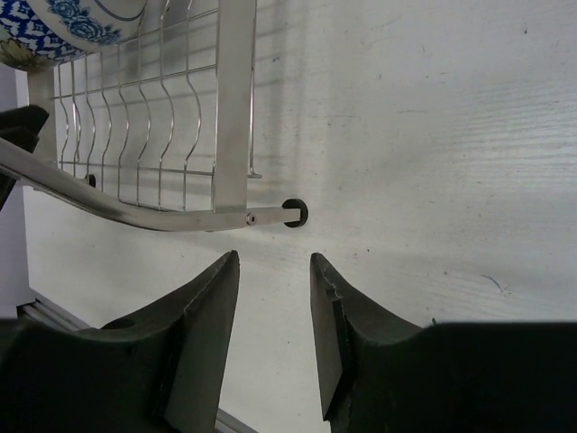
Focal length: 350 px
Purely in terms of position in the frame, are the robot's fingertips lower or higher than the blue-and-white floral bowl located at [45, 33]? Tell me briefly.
The robot's fingertips are lower in the frame.
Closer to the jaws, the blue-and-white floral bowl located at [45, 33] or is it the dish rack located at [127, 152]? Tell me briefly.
Looks like the blue-and-white floral bowl.
